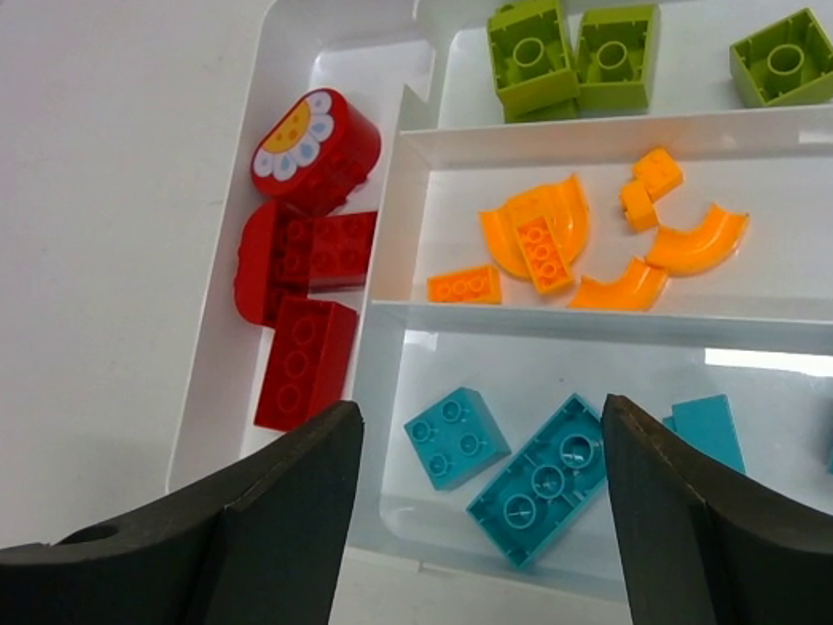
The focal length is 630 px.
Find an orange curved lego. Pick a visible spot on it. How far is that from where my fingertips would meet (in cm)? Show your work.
Where the fingertips would meet: at (480, 413), depth ≈ 14.9 cm
Orange curved lego: at (685, 254), depth ≈ 25.4 cm
Ahead = object depth - fingertip depth = 25.4 - 14.9 = 10.5 cm
Right of the fingertips ≈ 7.9 cm
Down from the fingertips ≈ -5.0 cm
Straight-line distance = √(ahead² + right² + down²) = √(10.5² + 7.9² + (-5.0)²) = 14.1 cm
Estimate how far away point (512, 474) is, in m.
0.247
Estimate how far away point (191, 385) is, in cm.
29.1
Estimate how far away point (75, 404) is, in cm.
37.6
